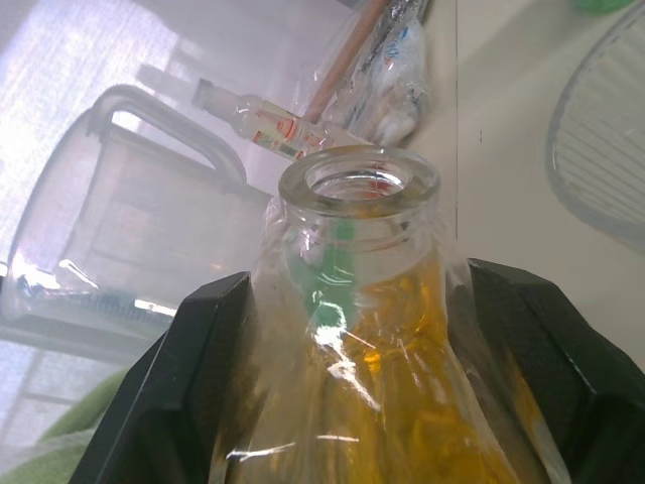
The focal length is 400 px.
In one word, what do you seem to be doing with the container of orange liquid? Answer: Gripping
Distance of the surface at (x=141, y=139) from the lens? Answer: 31.8cm
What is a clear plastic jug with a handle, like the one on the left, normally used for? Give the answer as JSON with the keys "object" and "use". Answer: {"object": "clear plastic jug", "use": "holding and pouring liquids"}
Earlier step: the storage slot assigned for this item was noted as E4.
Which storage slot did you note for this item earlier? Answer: Slot E4
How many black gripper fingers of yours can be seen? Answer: Two black gripper fingers can be seen.
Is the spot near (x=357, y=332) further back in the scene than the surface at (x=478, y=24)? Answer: No
